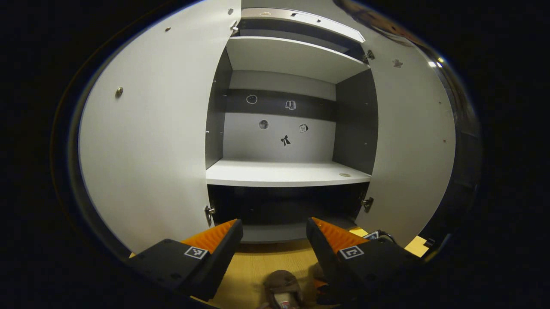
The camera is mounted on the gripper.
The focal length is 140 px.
### Distance of the spot at pixel [210, 238] relative to the spot at pixel [357, 98]? I need it in cm.
61.6 centimeters

### Distance of the spot at pixel [236, 256] relative to the spot at pixel [176, 161]? I need it in cm.
41.4 centimeters

### Distance of the spot at pixel [206, 98] relative to the spot at pixel [249, 61]? I need it in cm.
34.4 centimeters

### Can you tell how far the spot at pixel [249, 61] is from the camera? I need it in cm.
42.2 centimeters

### What distance is the spot at pixel [176, 161] from the camera at? I need it in cm.
16.1 centimeters

### camera to the spot at pixel [206, 98] distance pls
I need it in cm.
24.7 centimeters

### Depth reading at the spot at pixel [328, 216]? I need it in cm.
42.9 centimeters

